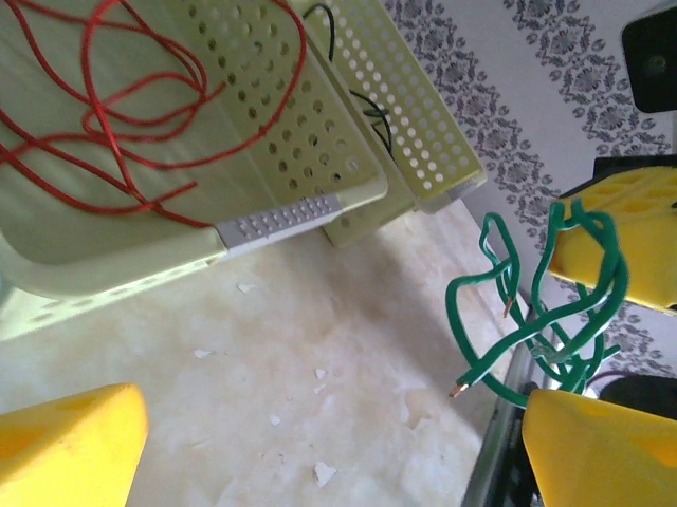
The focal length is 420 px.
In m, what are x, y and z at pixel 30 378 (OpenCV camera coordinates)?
(-0.116, 0.047, 0.158)

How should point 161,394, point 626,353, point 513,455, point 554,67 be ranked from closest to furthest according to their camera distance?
1. point 161,394
2. point 513,455
3. point 554,67
4. point 626,353

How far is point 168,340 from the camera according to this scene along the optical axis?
0.669ft

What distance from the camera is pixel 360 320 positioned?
0.32 meters

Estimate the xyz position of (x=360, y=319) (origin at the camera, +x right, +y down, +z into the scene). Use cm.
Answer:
(2.2, 4.7, 31.5)

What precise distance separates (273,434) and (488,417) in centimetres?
24.5

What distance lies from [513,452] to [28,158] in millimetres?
413

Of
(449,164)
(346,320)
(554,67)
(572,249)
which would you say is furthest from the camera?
(554,67)

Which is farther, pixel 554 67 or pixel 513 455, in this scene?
pixel 554 67

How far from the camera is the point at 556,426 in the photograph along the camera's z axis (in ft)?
0.27

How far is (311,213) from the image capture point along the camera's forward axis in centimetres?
18.9

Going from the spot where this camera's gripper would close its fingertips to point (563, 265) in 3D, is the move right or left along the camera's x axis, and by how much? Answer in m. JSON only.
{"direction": "right", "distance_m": 0.081}

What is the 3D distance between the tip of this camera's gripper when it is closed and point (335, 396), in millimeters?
179

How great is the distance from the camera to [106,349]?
182 mm

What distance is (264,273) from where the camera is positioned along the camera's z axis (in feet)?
0.88

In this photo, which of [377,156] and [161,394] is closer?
[161,394]

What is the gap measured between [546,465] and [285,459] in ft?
0.54

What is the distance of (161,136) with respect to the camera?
0.817ft

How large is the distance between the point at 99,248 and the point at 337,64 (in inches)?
14.96

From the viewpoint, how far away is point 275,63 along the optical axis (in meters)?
0.28

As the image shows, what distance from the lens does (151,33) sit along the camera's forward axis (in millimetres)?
281

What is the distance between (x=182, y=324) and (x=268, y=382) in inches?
2.29

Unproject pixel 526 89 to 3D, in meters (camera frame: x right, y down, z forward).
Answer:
(0.275, -0.237, 0.582)

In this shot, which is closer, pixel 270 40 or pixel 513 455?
pixel 270 40

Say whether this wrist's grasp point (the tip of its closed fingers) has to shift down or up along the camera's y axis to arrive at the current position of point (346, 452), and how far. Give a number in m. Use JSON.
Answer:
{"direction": "down", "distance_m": 0.084}

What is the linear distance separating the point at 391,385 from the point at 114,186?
0.738 ft

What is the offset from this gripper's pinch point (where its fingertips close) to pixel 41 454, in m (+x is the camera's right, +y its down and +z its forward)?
(-0.045, -0.004, -0.031)
